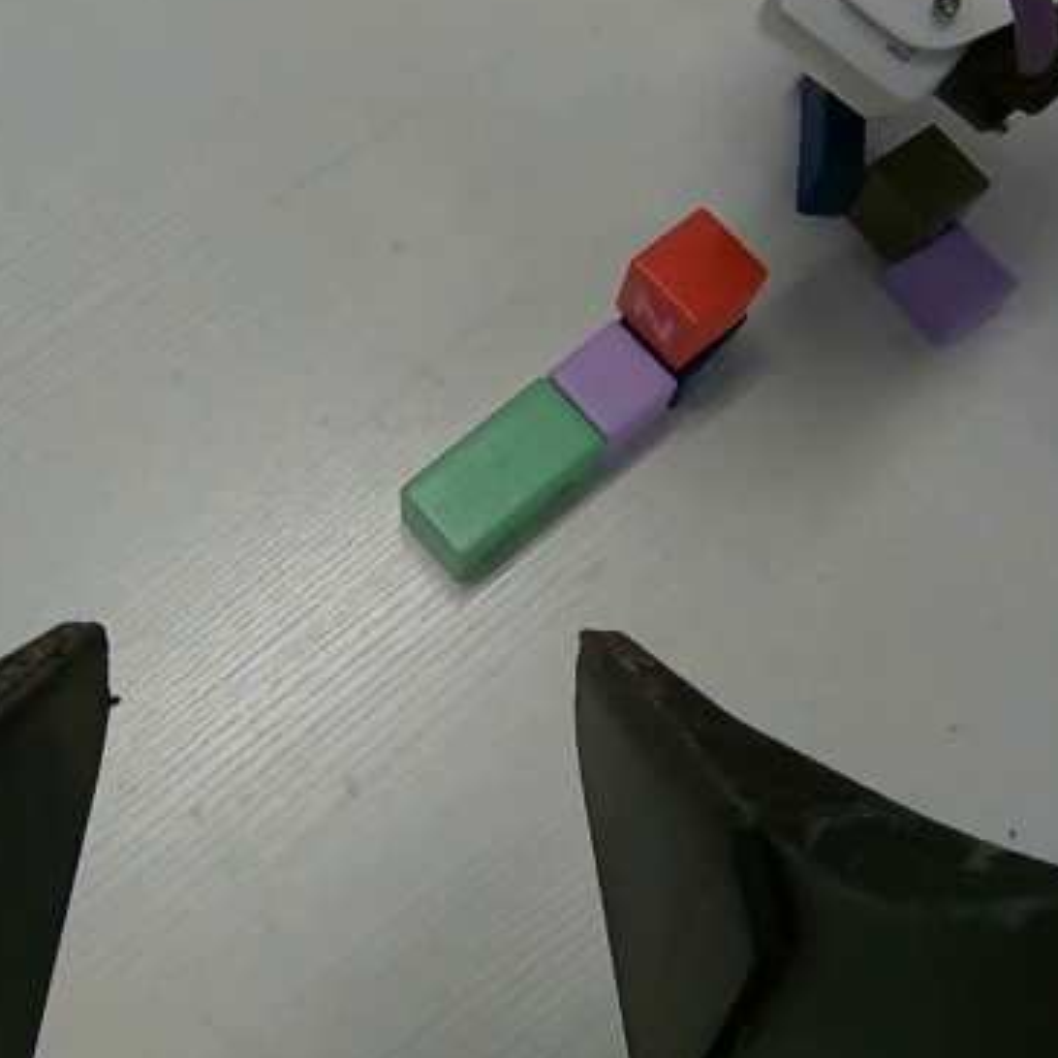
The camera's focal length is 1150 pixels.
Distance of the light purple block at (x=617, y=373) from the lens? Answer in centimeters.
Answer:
About 35.8 centimeters from the camera.
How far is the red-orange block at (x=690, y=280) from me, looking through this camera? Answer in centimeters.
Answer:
33.4 centimeters or so.
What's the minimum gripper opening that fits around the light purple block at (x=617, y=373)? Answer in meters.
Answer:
Approximately 0.028 meters.
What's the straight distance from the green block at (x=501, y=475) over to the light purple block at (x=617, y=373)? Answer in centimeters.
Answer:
Straight line: 5.0 centimeters.
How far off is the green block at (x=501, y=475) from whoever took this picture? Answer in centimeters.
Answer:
Its depth is about 35.0 centimeters.
